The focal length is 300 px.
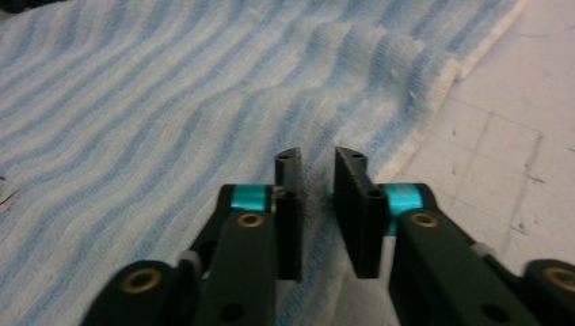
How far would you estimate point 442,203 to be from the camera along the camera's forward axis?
10.8 cm

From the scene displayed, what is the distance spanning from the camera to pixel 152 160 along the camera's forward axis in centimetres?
12.6

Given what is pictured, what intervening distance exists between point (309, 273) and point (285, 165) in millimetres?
33

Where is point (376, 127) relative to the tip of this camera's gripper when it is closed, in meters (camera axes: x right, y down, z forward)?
(0.030, -0.022, 0.015)

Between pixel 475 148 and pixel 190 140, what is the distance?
12.0 centimetres

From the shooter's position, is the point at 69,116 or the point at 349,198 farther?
the point at 69,116

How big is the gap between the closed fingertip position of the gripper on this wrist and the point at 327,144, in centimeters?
1.6

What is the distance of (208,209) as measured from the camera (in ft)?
0.344

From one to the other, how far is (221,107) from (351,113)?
0.060 metres

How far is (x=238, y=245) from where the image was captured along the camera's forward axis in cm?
6.0

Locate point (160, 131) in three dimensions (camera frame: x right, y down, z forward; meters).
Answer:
(-0.058, -0.014, 0.135)

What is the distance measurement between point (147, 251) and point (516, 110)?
0.161 meters

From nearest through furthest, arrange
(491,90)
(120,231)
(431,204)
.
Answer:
1. (431,204)
2. (120,231)
3. (491,90)

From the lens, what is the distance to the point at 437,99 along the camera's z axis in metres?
0.132

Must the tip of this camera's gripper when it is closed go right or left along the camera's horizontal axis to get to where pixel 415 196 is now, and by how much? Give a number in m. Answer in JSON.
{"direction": "right", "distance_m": 0.024}

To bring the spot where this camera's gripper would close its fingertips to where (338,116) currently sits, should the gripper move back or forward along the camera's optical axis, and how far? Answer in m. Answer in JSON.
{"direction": "forward", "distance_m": 0.020}

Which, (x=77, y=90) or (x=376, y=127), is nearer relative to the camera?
(x=376, y=127)

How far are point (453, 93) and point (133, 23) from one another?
185 millimetres

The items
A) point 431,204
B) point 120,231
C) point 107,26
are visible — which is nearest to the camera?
point 431,204

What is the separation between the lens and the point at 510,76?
0.138 meters

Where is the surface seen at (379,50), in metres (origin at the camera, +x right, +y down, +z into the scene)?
(0.048, -0.058, 0.153)

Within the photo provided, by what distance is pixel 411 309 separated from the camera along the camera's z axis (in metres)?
0.062

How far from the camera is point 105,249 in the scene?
0.352ft

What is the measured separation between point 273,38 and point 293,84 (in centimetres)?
3.8

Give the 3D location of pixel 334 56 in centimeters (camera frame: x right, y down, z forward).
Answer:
(2.4, -5.5, 15.3)

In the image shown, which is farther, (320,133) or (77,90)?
(77,90)

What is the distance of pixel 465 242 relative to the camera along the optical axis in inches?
2.37
